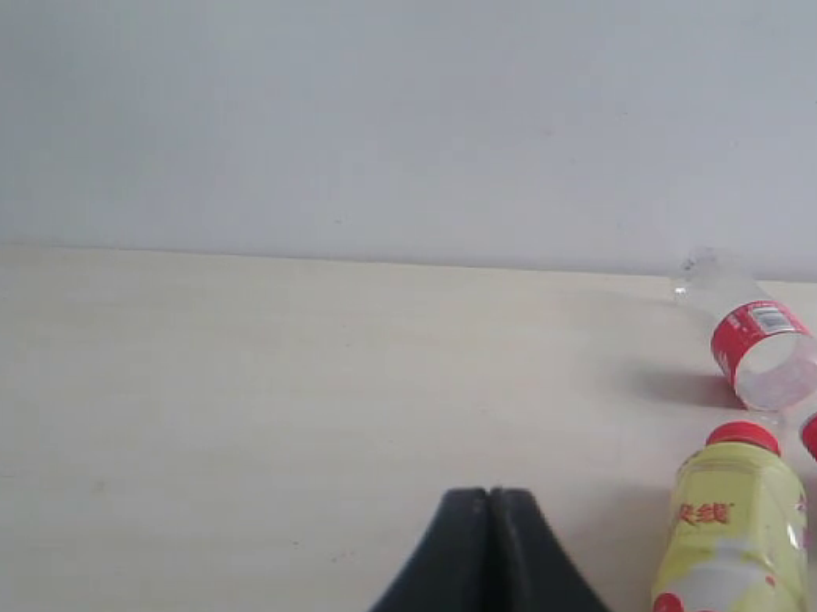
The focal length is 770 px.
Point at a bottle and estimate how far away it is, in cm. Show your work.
Location: (731, 575)
Endpoints: (654, 587), (805, 585)
Size in pixels = √((805 − 654)² + (587 − 585)²) = 151 px
Physical size ≈ 6.3 cm
Depth = focal length × physical size ÷ size in pixels = 770 × 6.3 ÷ 151 = 32.1 cm
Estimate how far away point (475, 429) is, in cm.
48.1
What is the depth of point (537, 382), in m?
0.535
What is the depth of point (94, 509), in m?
0.391
